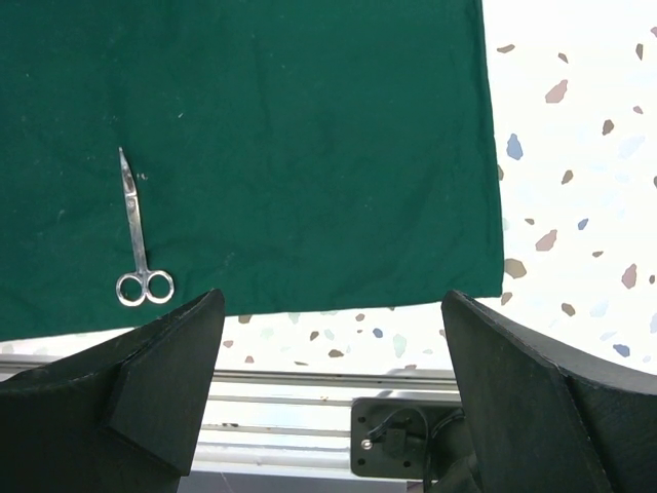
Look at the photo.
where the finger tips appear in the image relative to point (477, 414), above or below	above
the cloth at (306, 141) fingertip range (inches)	8.5
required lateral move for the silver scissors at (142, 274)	left
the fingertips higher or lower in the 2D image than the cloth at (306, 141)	lower
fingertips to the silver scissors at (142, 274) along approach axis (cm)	13.1
